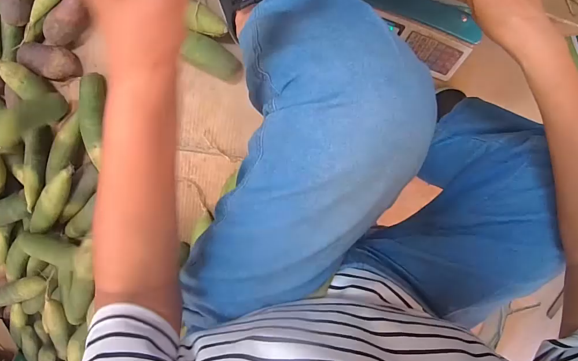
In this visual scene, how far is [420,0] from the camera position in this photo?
0.505 metres

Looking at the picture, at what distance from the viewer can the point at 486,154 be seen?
0.392 m

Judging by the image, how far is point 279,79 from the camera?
24.5cm

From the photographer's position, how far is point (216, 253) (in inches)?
12.80

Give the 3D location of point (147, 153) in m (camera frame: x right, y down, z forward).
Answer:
(-0.087, -0.017, 0.206)

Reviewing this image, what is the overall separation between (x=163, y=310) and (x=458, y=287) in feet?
1.035

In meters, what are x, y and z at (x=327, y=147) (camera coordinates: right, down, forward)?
(0.023, -0.019, 0.207)

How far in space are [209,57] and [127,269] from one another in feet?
1.404

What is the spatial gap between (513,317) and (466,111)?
0.737 meters

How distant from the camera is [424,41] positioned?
56.7cm

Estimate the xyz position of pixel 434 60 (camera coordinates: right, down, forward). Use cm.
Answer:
(27.1, -22.4, 60.0)

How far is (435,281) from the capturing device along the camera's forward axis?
15.07 inches

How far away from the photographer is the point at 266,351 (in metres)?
0.227

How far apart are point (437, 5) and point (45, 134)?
30.86 inches

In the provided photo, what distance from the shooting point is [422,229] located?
0.418 m

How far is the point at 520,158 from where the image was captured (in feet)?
1.093
